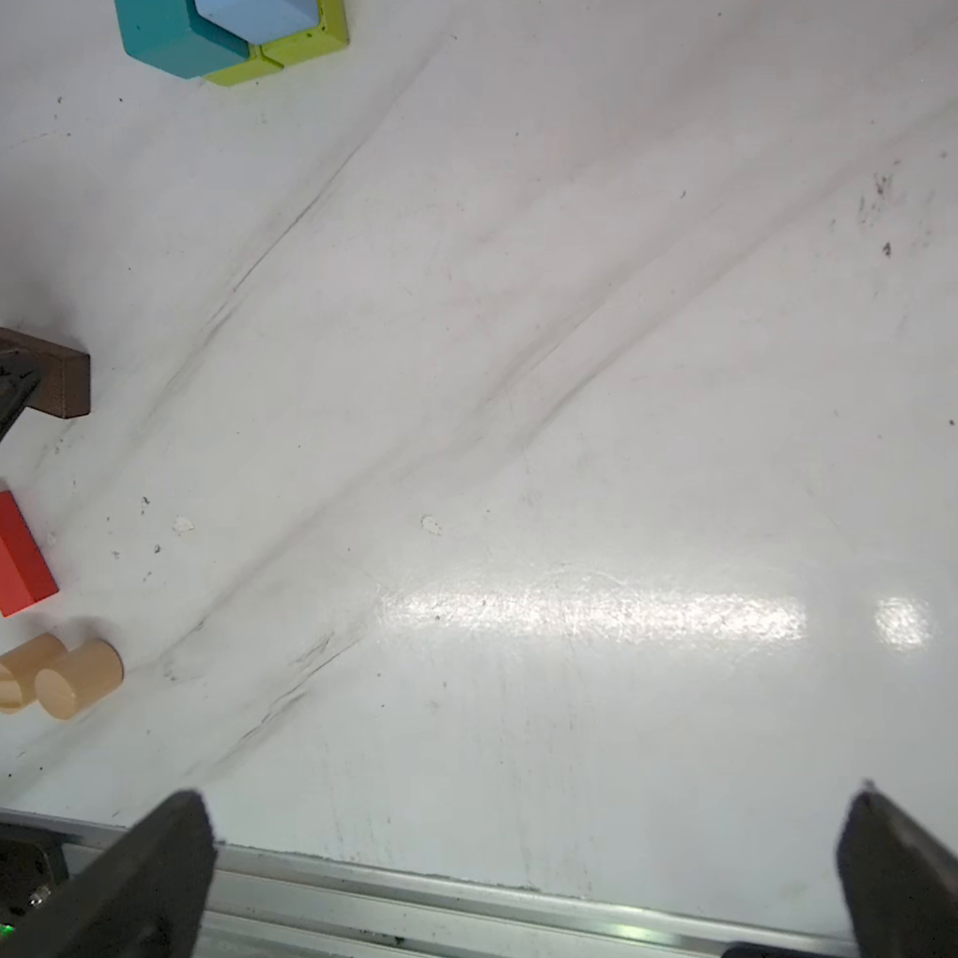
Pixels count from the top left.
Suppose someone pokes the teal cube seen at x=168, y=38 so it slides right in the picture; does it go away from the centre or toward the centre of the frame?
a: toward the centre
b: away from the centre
a
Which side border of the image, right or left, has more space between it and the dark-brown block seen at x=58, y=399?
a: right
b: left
a
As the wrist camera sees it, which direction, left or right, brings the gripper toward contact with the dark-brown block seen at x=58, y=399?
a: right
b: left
b
